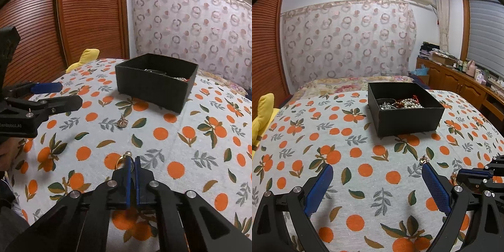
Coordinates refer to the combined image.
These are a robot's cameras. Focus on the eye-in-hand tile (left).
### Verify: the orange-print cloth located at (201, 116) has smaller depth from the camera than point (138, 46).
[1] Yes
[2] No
[1] Yes

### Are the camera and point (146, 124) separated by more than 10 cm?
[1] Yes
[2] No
[1] Yes

